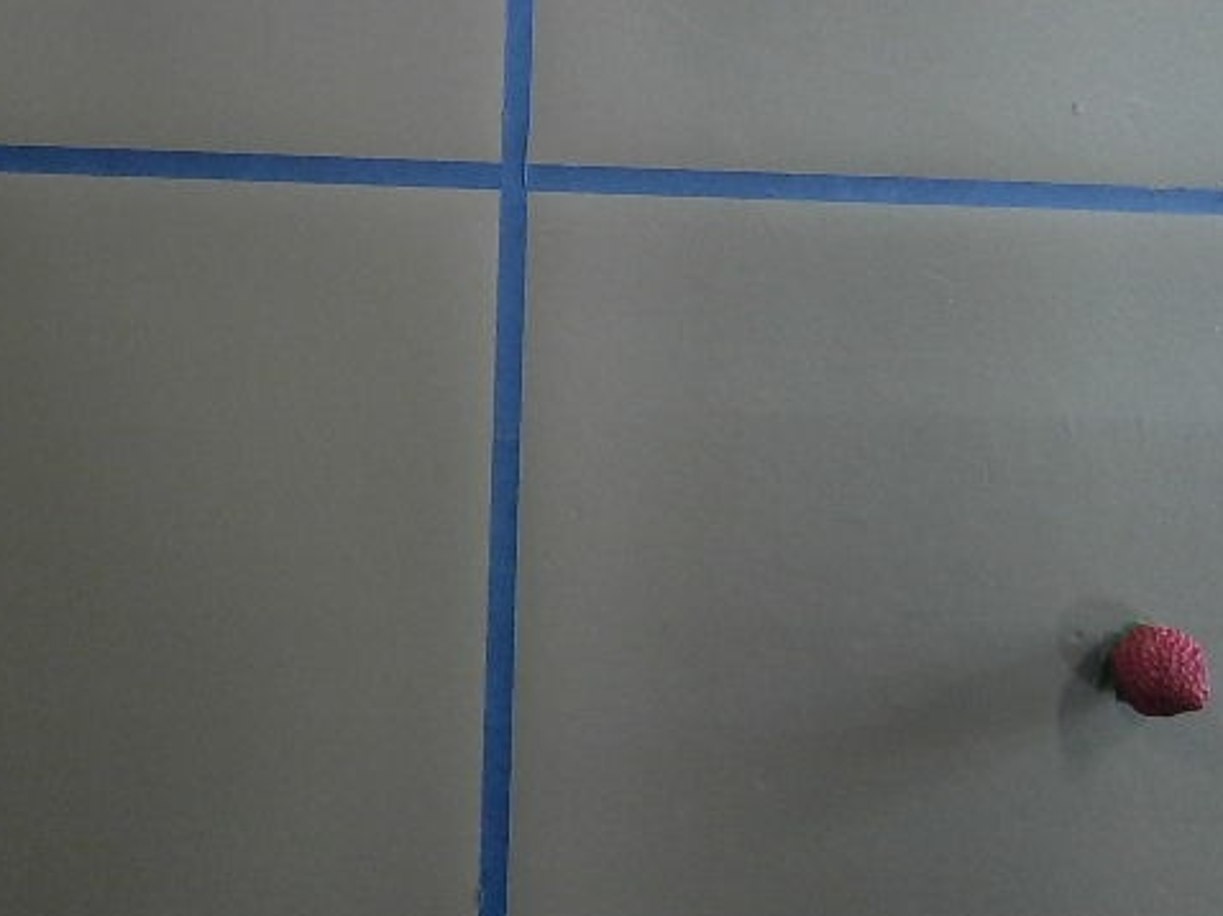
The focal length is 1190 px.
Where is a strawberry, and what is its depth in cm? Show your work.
Position in the image: (1157, 663)
Edges: (1159, 625), (1159, 715)
Size in the image = 715 - 625 = 90 px
True size ≈ 3.0 cm
Distance = focal length · true size / size in the image = 1190 · 3.0 / 90 = 39.7 cm
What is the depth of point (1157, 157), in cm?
43.9
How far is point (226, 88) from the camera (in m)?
0.427
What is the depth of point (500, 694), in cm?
41.8
